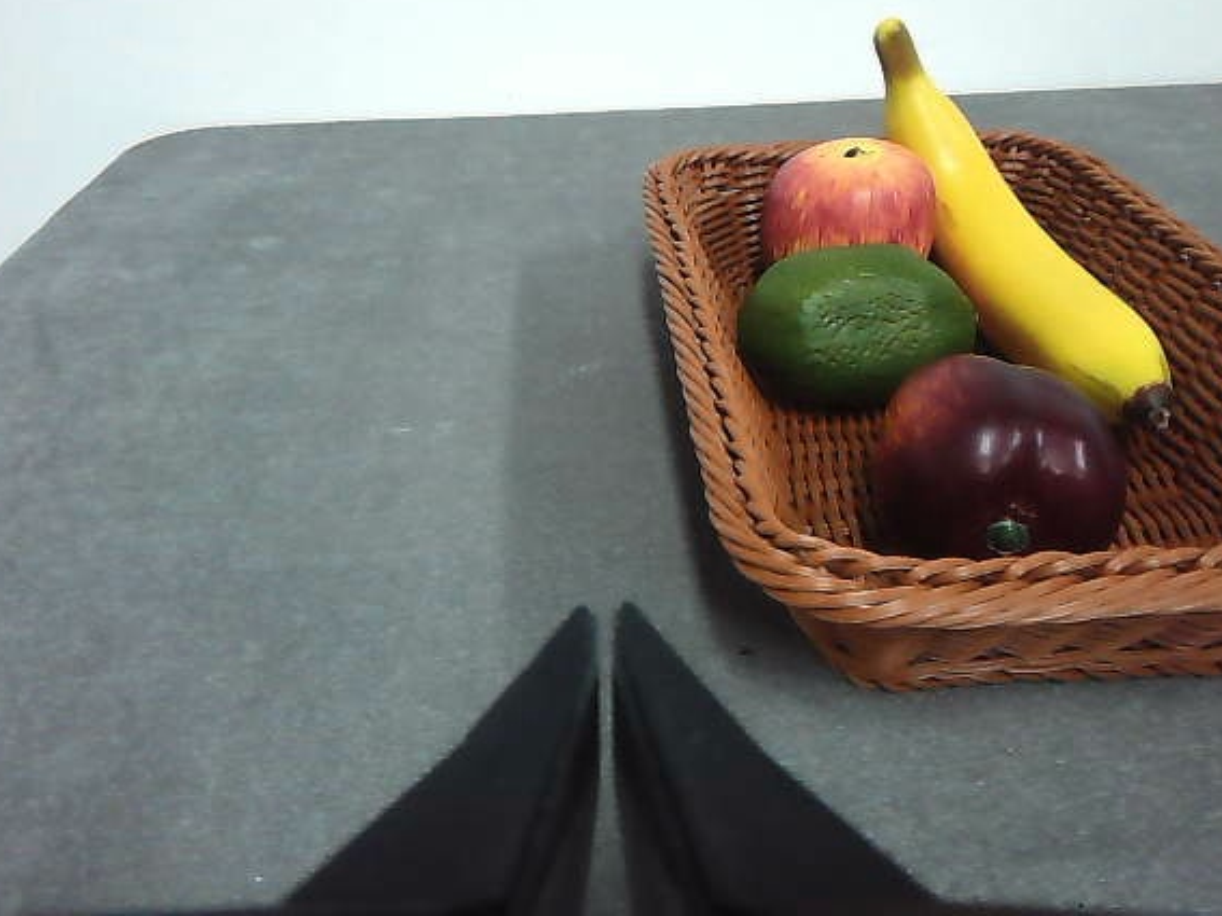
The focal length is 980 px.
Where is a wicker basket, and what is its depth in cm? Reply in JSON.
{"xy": [938, 595], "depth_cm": 20.8}
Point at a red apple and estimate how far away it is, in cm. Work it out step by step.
Position in the image: (850, 197)
Endpoints: (762, 200), (935, 195)
Span in the image = sqrt((935 - 762)**2 + (200 - 195)**2) = 173 px
Real span ~ 6.6 cm
Distance = focal length * real span / span in the image = 980 * 6.6 / 173 = 37.4 cm
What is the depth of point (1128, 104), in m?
0.682
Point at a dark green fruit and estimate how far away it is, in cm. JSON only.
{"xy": [858, 322], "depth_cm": 32.7}
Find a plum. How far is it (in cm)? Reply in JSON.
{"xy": [994, 458], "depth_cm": 25.4}
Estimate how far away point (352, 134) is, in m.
0.677
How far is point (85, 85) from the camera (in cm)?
67.3
